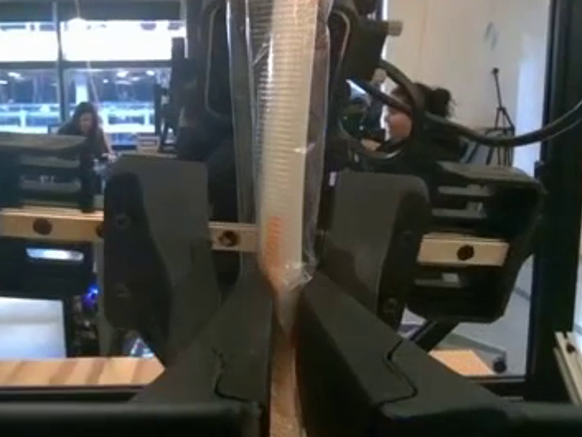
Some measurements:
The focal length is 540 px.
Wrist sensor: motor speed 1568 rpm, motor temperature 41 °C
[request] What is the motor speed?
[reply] The motor speed is 1568 rpm.
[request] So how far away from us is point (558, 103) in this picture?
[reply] I'd say 1.9ft.
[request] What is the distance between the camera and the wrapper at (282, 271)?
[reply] Maybe 0.3ft.
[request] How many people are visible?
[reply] Two people.
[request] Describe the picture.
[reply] Black gripper fingers hold a long, pale ribbed item in clear plastic in front of black mechanical equipment, with people and windows in the room behind.
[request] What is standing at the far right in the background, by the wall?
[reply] It is a black tripod.
